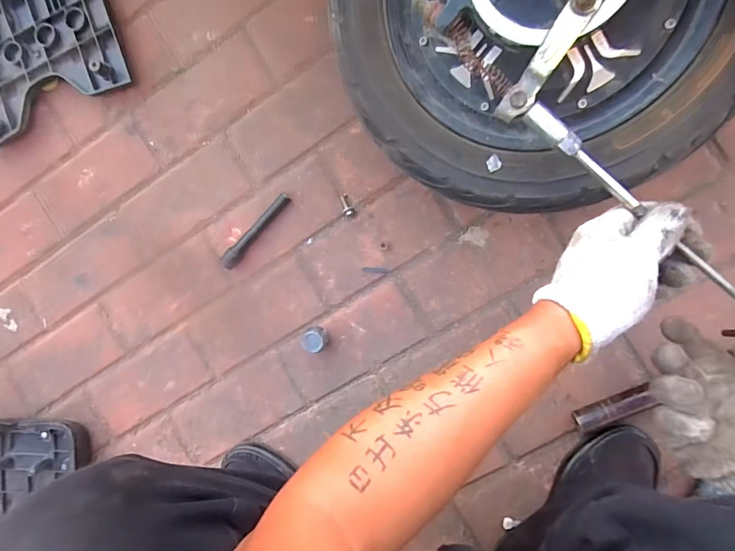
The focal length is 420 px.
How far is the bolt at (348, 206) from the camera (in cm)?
56.0
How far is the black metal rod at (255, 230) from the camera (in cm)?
57.1
